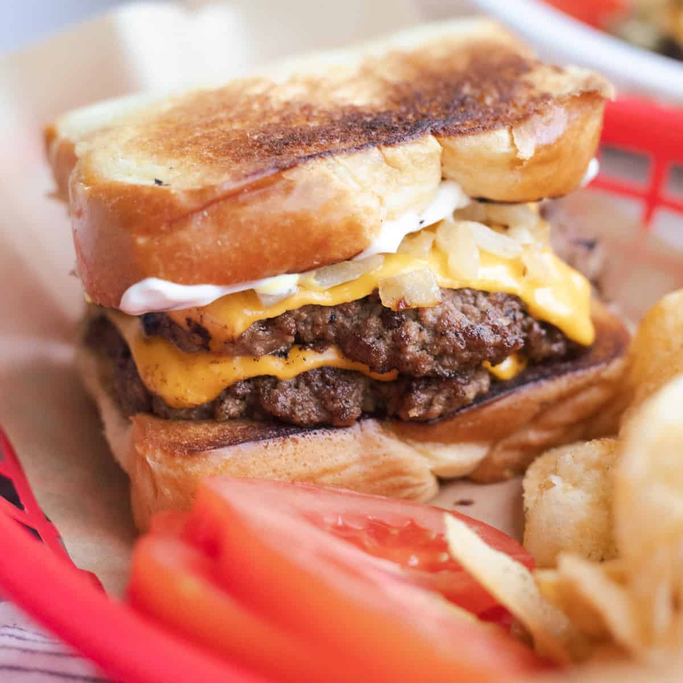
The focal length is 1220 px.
The straight-line distance between the melted cheddar cheese at (248, 308) and the top bread slice at (316, 154) is 3.3 cm.
Measured end to end, the top bread slice at (316, 154) is approximately 11.4 cm.
The estimated length of the melted cheddar cheese at (248, 308) is 9.5 cm.
Width-wise, the grilled cheese burger at (341, 270) comes in at 9.7 cm.
